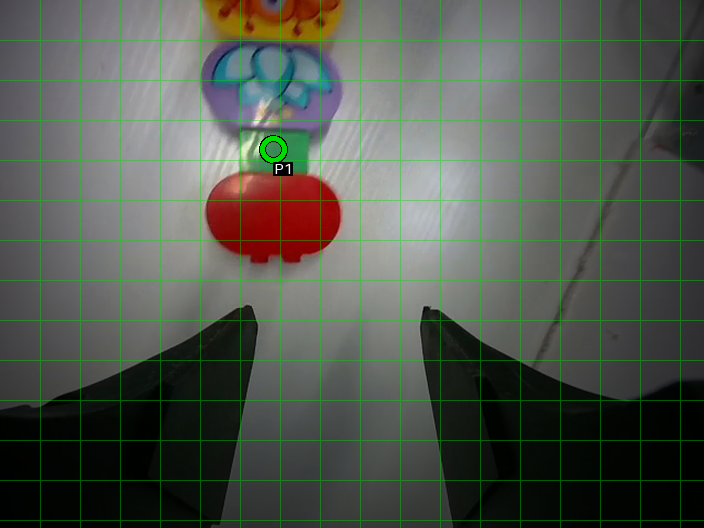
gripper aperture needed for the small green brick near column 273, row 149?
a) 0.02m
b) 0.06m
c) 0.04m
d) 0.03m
a) 0.02m
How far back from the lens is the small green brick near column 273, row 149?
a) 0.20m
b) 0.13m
a) 0.20m
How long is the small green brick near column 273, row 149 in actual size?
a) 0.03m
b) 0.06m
a) 0.03m
